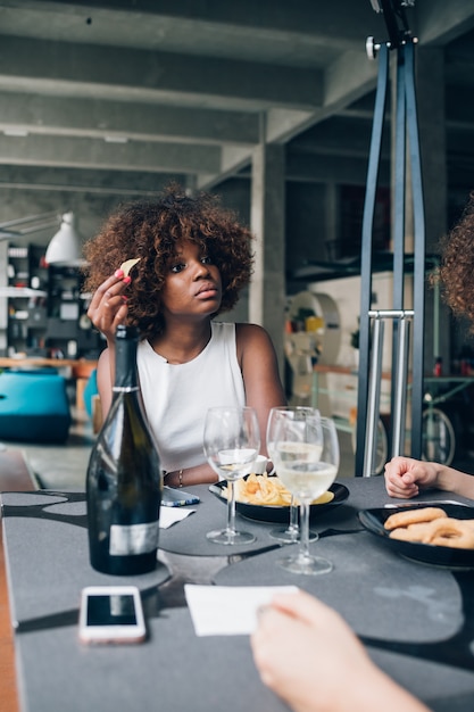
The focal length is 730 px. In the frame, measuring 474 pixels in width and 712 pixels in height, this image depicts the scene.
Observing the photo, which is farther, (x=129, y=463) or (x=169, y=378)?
(x=169, y=378)

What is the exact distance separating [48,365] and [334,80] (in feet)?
19.8

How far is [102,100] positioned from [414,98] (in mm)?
7843

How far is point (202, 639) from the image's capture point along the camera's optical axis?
78 centimetres

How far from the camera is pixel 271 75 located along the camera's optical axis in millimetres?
8094

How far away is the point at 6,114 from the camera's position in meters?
8.99

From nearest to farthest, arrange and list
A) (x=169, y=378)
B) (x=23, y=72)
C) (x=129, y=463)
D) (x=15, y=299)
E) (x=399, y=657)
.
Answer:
(x=399, y=657)
(x=129, y=463)
(x=169, y=378)
(x=23, y=72)
(x=15, y=299)

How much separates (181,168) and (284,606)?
11.2m

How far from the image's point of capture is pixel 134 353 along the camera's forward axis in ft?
3.33

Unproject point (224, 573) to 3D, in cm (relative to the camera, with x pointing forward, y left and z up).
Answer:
(99, 2, -30)

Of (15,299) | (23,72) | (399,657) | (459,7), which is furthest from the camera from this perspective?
(15,299)

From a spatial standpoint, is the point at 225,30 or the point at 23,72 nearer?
the point at 225,30

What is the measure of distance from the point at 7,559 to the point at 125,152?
10479 millimetres

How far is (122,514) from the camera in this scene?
38.2 inches

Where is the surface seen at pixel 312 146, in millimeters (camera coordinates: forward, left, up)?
(10859, -1122, 3137)

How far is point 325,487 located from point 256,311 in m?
9.50

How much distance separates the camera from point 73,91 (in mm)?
8938

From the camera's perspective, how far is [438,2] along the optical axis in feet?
20.1

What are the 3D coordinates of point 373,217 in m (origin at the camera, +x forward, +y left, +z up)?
(2.14, -0.40, 0.41)

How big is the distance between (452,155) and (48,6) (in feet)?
23.1

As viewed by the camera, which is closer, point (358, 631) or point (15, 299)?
point (358, 631)

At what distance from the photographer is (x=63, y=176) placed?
13.0 metres

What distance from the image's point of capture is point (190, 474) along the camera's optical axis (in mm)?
1826
